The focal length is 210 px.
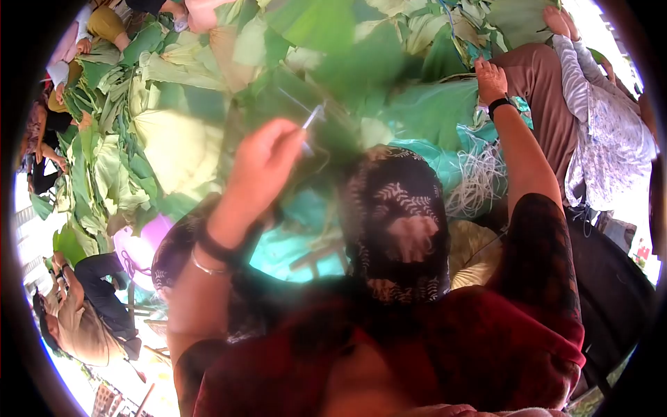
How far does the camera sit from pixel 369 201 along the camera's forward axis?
21.6cm

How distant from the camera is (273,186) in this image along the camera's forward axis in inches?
8.47

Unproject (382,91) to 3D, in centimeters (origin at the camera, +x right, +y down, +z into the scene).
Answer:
(12.7, -35.8, 58.0)

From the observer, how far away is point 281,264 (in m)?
0.780

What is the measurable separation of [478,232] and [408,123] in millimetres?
431

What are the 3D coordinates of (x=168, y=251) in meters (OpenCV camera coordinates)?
(-0.280, 0.071, 0.258)

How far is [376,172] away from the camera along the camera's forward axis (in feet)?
0.706

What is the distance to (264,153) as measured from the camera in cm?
21.8

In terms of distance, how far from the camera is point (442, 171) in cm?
68.6

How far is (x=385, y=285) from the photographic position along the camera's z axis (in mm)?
264

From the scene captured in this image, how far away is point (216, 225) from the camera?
203mm

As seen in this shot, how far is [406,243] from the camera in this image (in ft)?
0.727

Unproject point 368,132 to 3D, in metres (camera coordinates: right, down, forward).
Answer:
(0.084, -0.239, 0.646)

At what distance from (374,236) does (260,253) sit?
66.0cm

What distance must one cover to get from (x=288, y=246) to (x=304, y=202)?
0.192 metres

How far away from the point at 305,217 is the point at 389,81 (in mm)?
517
